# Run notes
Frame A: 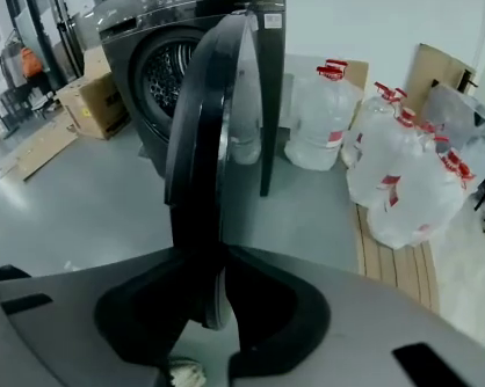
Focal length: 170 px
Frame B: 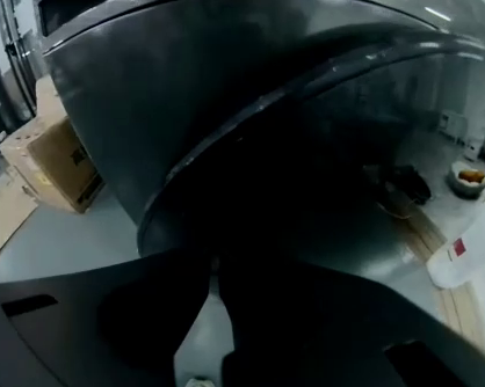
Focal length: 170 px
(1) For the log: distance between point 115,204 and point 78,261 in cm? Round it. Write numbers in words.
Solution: Thirty-six centimetres.
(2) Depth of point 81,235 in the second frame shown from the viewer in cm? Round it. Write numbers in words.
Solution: Sixty-eight centimetres.
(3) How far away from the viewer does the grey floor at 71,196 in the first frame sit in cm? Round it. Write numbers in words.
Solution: Eighty-two centimetres.
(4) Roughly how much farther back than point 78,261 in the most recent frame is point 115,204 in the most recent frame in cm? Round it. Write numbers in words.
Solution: Twenty-three centimetres.
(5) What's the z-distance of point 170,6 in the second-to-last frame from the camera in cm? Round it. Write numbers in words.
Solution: Twenty-four centimetres.
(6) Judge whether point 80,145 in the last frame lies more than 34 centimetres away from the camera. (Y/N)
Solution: Y.
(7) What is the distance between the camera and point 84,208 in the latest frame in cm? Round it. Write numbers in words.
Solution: Seventy-seven centimetres.
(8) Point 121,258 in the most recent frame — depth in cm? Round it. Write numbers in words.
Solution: Sixty-five centimetres.
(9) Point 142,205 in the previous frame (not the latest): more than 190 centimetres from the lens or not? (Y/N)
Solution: N.
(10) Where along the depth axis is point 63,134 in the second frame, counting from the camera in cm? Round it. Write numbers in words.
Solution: Fifty-five centimetres.
